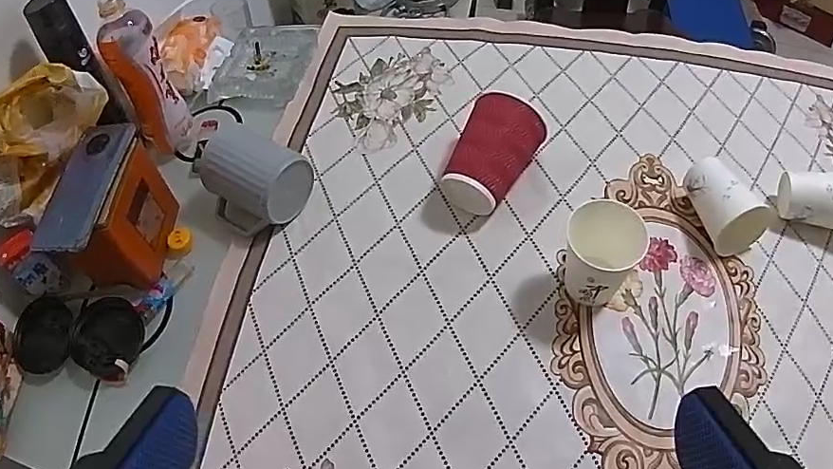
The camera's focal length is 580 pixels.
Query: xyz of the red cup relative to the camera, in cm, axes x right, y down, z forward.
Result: 7.1, -8.2, 56.6
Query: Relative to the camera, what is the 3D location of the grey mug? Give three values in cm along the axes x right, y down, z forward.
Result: -16.3, -3.6, 54.3
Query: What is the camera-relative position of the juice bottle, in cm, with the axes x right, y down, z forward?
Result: -32.4, -18.8, 53.4
